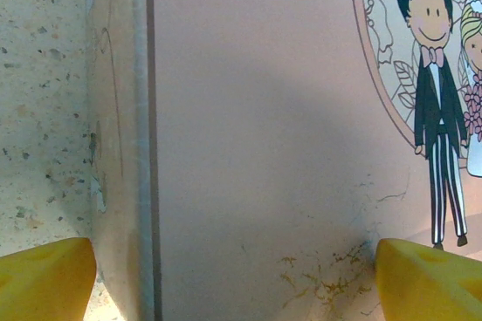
Could you work out how far sideways the hand needs to shift to line up with the cartoon couple at (443, 126)? 70 millimetres to the right
How deep is the cartoon couple at (443, 126) relative to the fingertips, in the gripper's pointing direction? 35 millimetres
Find how much the cartoon couple at (443, 126) is above or below the end effector axis, per the wrist camera. 24 millimetres up
